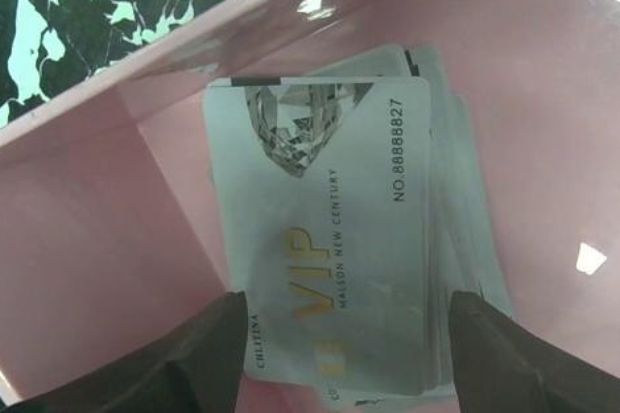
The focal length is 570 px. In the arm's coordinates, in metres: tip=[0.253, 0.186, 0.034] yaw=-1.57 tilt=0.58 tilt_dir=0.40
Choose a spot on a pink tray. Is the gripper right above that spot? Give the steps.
Pink tray: at (611, 17)
Spot straight below the gripper: (324, 296)
Gap right in the image ≈ 0.063 m
Gap up in the image ≈ 0.069 m
Image right, in the arm's axes = (cos(yaw), sin(yaw)) = (cos(-1.57), sin(-1.57)) = (0.001, -1.000)
Image up, in the arm's axes = (-sin(yaw), cos(yaw)) = (1.000, 0.001)
Move = gap right * image right + gap up * image up = 0.063 * (0.001, -1.000) + 0.069 * (1.000, 0.001) = (0.069, -0.063) m
Target = tip + move = (0.253, 0.186) + (0.069, -0.063) = (0.322, 0.123) m
Distance to move = sqrt(0.069^2 + (-0.063)^2) = 0.093 m
Lined up (within 0.02 m)? 0.093 >= 0.02, so no
